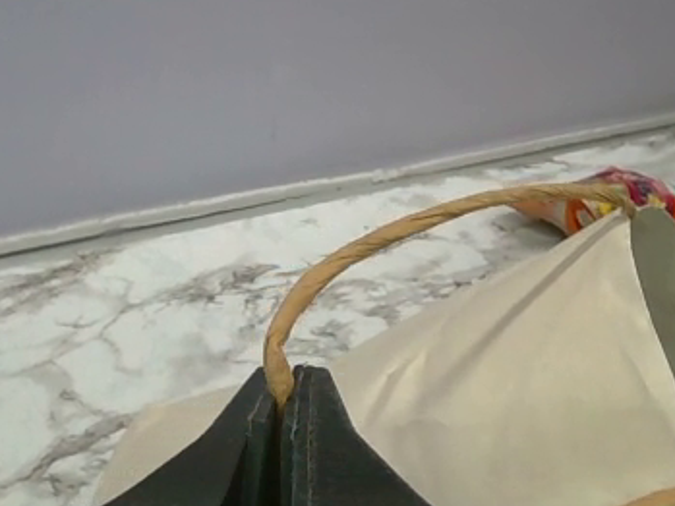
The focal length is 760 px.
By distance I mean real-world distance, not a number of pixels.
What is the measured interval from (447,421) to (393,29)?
568 millimetres

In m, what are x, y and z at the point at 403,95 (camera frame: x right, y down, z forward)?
(0.062, -0.149, 0.727)

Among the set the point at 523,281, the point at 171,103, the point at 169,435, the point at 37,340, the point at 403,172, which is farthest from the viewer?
the point at 403,172

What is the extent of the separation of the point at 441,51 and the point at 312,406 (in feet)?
2.091

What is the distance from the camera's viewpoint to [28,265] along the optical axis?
25.12 inches

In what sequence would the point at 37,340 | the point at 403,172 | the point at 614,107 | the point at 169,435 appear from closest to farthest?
the point at 169,435, the point at 37,340, the point at 403,172, the point at 614,107

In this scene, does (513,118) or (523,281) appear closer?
(523,281)

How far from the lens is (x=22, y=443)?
0.504m

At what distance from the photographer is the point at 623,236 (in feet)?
0.568

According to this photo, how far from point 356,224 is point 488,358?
0.531 metres

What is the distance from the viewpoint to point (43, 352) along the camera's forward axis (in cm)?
56.6

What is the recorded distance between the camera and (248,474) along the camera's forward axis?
9.2cm

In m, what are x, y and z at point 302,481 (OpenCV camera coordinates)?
(-0.004, 0.027, 0.088)

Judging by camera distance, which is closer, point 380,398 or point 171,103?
point 380,398

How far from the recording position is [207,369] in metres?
0.559

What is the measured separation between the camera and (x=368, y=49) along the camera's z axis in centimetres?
68.2

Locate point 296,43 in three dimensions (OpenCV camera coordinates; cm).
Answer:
(-3.5, -17.8, 65.2)

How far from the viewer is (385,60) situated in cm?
69.7

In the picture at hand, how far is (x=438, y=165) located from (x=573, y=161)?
0.143 metres

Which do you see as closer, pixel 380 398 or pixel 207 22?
pixel 380 398

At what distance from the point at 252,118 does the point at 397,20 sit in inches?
6.06

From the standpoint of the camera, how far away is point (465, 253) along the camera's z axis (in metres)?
0.668

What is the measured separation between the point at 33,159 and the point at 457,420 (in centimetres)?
56.0
